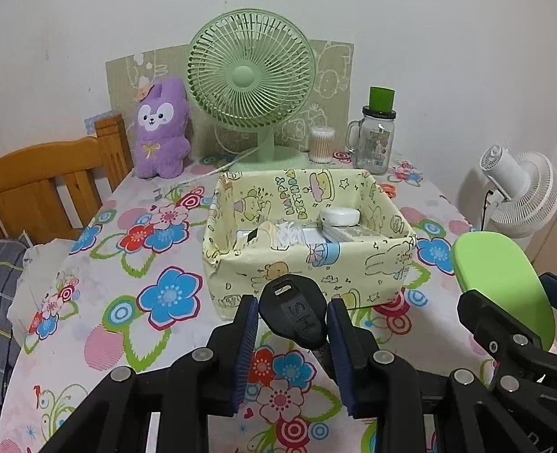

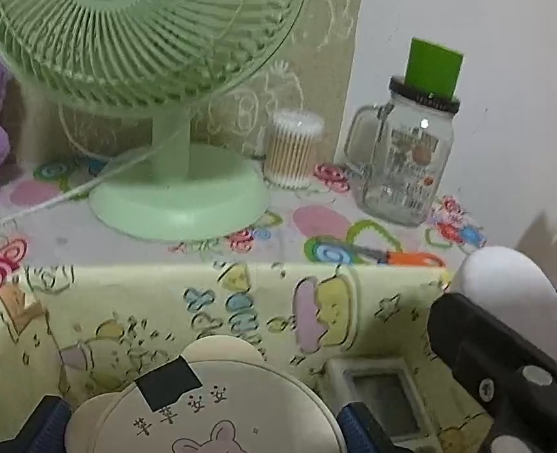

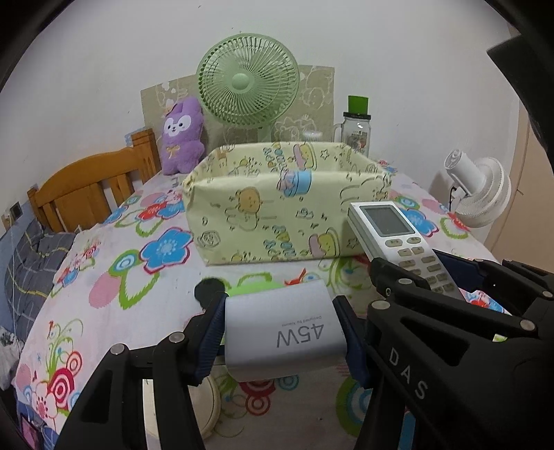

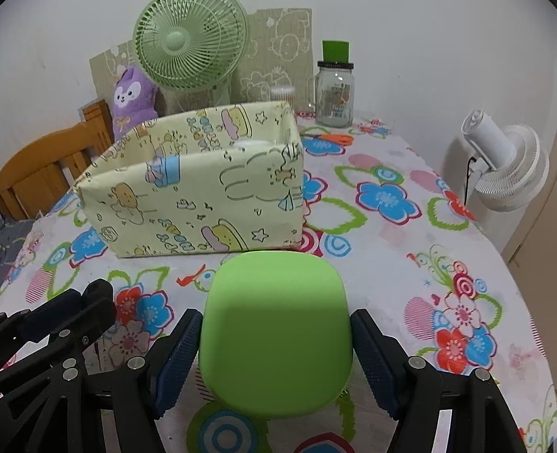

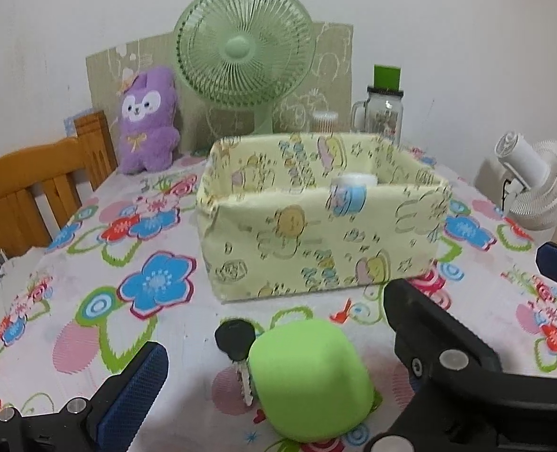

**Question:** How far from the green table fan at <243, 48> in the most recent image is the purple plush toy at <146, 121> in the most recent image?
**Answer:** Approx. 25.5 cm

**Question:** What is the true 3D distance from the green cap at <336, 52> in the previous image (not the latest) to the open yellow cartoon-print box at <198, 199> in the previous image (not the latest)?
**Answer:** Approx. 41.0 cm

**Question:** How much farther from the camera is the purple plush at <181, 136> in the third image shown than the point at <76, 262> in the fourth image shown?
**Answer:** 25.0 cm

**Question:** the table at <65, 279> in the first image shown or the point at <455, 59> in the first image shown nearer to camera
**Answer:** The table at <65, 279> in the first image shown

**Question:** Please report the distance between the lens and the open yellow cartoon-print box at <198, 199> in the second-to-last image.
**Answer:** Approx. 17.5 cm

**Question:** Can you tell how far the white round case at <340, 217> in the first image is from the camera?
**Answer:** Approx. 33.1 cm

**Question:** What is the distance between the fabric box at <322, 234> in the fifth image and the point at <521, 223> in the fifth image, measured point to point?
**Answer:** Approx. 75.9 cm

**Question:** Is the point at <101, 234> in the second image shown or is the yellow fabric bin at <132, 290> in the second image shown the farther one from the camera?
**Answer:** The point at <101, 234> in the second image shown

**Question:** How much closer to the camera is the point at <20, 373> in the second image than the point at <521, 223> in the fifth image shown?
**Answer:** 48.9 cm

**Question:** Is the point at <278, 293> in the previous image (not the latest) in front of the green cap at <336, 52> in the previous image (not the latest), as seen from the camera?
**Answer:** Yep

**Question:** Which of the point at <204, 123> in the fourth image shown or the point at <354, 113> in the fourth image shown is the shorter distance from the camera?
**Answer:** The point at <204, 123> in the fourth image shown

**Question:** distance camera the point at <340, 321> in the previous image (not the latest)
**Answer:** Approx. 11.0 cm

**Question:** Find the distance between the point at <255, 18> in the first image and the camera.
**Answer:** Approx. 32.6 cm

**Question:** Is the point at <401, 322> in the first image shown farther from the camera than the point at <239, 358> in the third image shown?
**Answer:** Yep

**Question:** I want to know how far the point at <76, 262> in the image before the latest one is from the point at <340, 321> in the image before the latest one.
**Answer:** Approx. 29.9 cm

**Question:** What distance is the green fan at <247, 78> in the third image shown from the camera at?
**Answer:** Approx. 30.8 cm

